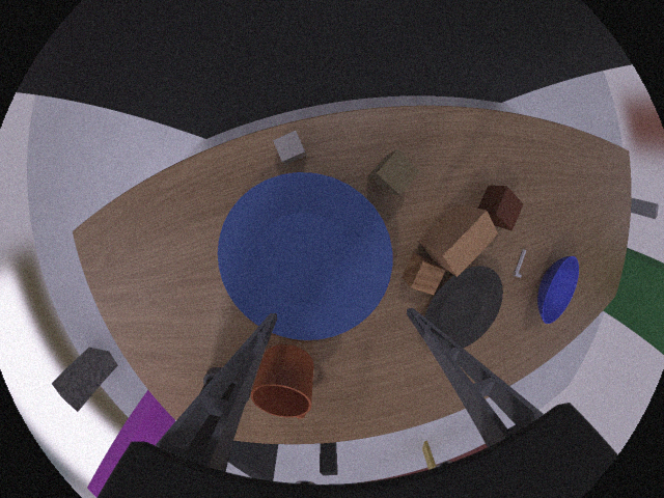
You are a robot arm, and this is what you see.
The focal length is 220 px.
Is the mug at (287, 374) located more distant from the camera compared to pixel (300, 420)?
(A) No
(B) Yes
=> A
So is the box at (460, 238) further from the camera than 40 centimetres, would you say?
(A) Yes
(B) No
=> B
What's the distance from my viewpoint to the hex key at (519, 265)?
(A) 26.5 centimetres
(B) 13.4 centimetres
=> A
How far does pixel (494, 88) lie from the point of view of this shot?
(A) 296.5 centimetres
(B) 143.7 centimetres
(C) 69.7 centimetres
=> C
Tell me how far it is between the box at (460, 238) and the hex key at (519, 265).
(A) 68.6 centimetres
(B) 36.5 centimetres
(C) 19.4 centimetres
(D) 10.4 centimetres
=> C
